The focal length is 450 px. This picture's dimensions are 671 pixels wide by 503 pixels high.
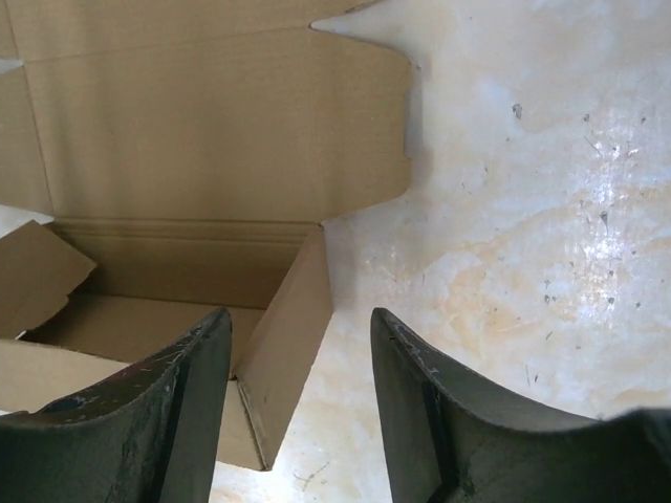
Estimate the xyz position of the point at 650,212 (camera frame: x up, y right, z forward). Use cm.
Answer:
(1.6, 12.6, 18.6)

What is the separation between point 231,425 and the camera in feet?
0.512

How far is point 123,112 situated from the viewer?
23.9cm

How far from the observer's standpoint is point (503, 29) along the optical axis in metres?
0.182

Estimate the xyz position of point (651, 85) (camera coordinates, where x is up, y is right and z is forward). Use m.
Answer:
(0.062, 0.118, 0.174)

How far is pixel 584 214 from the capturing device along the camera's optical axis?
193 mm

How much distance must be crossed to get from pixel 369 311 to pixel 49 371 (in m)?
0.146

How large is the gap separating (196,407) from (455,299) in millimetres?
149

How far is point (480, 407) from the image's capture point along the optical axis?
0.074m

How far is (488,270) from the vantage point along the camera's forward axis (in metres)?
0.211

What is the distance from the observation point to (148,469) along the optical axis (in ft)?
0.227

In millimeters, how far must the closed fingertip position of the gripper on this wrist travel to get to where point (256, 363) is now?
23

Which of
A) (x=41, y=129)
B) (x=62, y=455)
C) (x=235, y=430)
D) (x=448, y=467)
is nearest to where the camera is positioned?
(x=62, y=455)

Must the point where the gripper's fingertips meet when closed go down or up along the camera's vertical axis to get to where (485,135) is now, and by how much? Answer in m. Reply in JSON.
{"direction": "up", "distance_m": 0.070}

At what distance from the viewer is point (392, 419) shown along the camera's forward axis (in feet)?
0.369

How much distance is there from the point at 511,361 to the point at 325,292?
0.310 ft

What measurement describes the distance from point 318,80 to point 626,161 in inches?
5.20

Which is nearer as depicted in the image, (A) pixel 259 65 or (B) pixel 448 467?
(B) pixel 448 467

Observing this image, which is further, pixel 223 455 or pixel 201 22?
pixel 201 22

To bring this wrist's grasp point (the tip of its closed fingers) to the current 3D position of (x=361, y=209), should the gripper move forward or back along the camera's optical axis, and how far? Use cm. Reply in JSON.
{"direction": "forward", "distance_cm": 7.0}

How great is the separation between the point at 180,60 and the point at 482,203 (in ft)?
0.528

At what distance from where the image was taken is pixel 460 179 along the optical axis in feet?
0.664

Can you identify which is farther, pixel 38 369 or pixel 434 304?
pixel 434 304

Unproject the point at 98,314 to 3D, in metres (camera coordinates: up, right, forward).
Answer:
(-0.037, -0.138, 0.256)

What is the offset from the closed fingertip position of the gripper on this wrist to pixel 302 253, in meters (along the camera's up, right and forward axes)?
(0.021, -0.003, 0.050)

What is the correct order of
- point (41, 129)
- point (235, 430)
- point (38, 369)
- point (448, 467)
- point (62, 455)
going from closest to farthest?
point (62, 455), point (448, 467), point (235, 430), point (38, 369), point (41, 129)

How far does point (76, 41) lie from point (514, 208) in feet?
0.781
